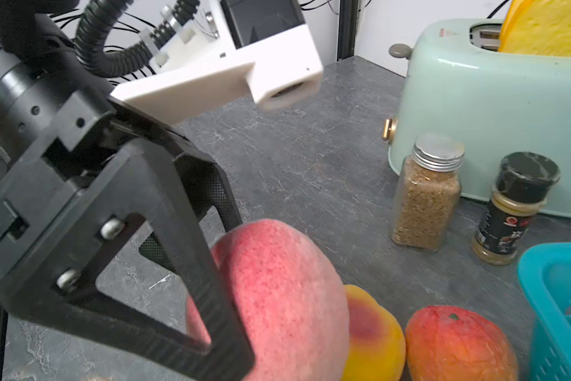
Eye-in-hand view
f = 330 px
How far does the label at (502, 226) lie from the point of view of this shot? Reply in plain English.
The distance between the lens and the label at (502, 226) is 31 cm.

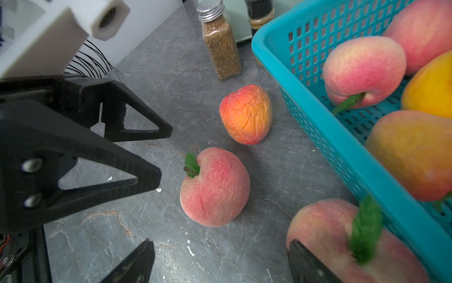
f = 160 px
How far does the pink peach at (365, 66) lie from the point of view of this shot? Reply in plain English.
The distance between the lens and the pink peach at (365, 66) is 16 cm.

